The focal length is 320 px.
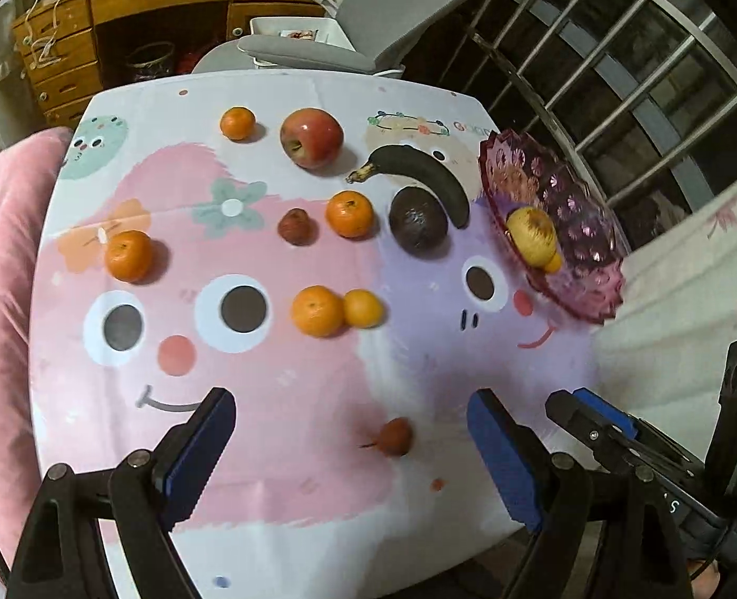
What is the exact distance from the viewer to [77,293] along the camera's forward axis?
20.8 centimetres

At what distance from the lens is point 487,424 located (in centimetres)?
9.6

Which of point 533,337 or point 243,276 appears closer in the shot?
point 243,276

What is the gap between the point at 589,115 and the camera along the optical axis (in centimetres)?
42.1

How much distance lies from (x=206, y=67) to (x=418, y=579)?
107.1 centimetres

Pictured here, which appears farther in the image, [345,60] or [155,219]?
[345,60]

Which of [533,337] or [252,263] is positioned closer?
[252,263]

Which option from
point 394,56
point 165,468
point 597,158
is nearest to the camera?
point 165,468

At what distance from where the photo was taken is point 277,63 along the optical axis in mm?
395

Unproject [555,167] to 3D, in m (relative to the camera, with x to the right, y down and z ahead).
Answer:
(0.289, -0.202, 0.408)

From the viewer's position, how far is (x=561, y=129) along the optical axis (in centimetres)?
47.9

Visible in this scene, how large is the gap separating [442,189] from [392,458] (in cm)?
28.8

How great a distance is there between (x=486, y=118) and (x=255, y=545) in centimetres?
67.9

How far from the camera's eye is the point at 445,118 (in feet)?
1.469

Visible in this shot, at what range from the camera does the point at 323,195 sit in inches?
12.65

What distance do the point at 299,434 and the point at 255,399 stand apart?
4.5 cm

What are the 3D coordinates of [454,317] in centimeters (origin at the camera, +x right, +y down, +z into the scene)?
(8.7, 1.8, 32.0)

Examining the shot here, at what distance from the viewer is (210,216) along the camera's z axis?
10.84 inches

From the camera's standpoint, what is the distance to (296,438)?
9.32 inches

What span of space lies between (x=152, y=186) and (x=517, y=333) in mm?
428

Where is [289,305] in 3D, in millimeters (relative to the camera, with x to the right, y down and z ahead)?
(-68, 5, 272)

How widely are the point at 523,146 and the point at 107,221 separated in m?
0.521

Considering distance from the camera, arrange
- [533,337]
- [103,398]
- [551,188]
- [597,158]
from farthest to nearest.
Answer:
[597,158], [551,188], [533,337], [103,398]
